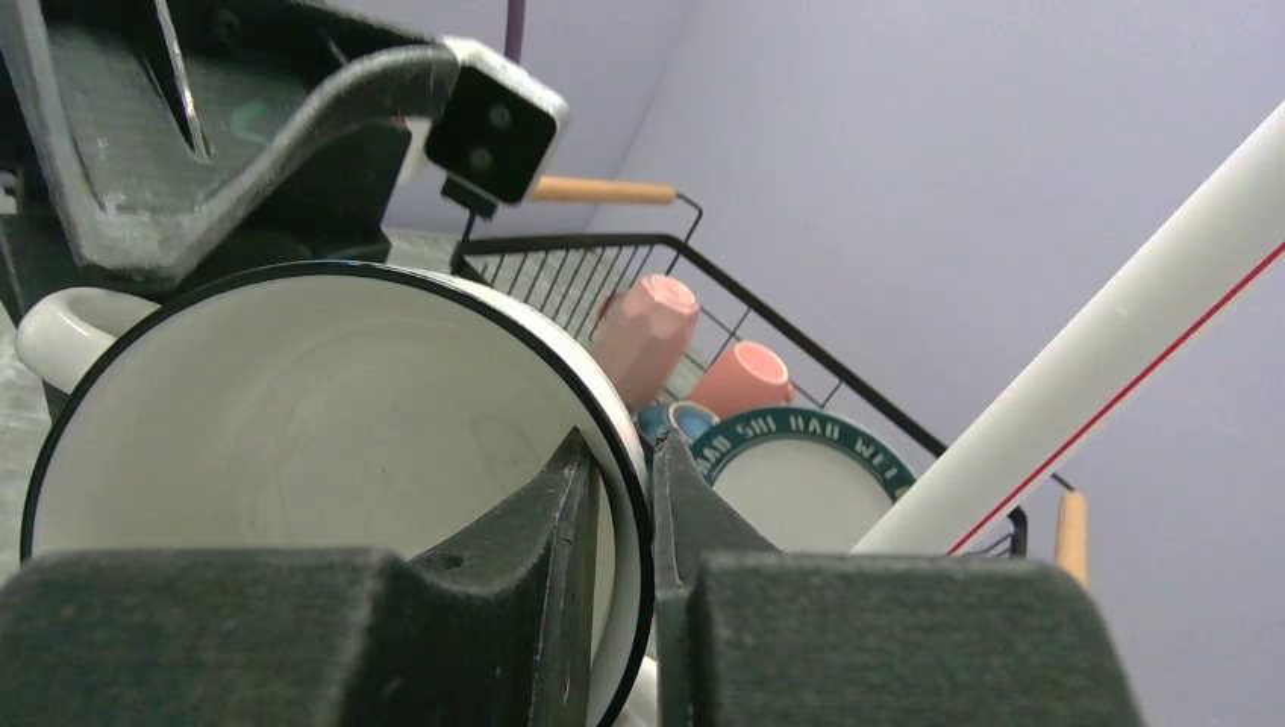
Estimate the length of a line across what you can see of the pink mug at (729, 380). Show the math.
Real size ≈ 8.8 cm
Edges: (693, 389), (786, 367)
Size in pixels = √((786 - 693)² + (389 - 367)²) = 96 px
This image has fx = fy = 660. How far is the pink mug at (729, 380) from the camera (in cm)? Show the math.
Depth = focal length · real size / size in pixels = 660 · 8.8 / 96 = 60.5 cm
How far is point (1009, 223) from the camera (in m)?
0.612
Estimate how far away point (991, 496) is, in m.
0.194
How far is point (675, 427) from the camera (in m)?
0.524
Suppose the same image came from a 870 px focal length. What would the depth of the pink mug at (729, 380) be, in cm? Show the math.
Depth = focal length · real size / size in pixels = 870 · 8.8 / 96 = 79.8 cm
